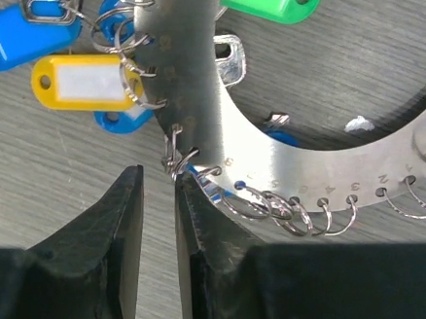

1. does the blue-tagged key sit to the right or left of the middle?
left
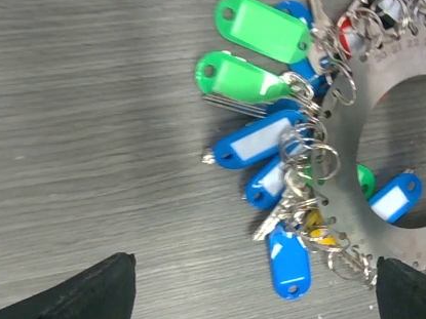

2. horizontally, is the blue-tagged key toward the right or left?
right
